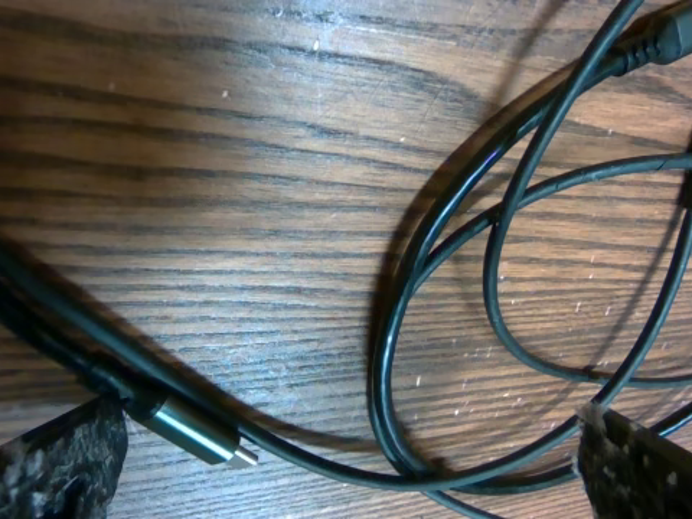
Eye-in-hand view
| camera range to the spot at pixel x=622, y=71 | 107 millimetres. |
| Euclidean distance the spot at pixel x=400, y=224 to the spot at pixel x=94, y=117 | 64 millimetres. |
| depth to the spot at pixel x=570, y=410 | 153 millimetres. |
| camera depth of the spot at pixel x=64, y=212 | 86 millimetres. |
| distance camera to the spot at pixel x=384, y=38 | 92 millimetres. |
| 3D dist the spot at pixel x=346, y=299 to the spot at pixel x=64, y=212 | 60 millimetres. |
| closest to lens, the spot at pixel x=94, y=117 or the spot at pixel x=400, y=224 | The spot at pixel x=94, y=117. |
